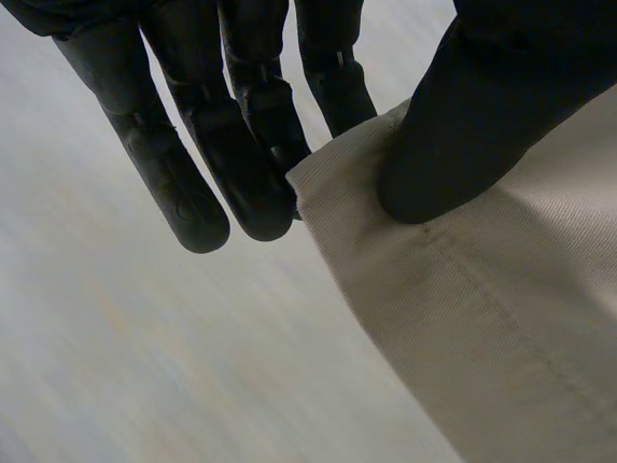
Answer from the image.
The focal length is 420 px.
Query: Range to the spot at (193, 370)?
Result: around 20.7 inches
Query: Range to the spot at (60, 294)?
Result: around 21.8 inches
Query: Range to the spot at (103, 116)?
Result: around 24.5 inches
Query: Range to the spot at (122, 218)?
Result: around 23.0 inches
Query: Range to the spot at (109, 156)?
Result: around 23.9 inches
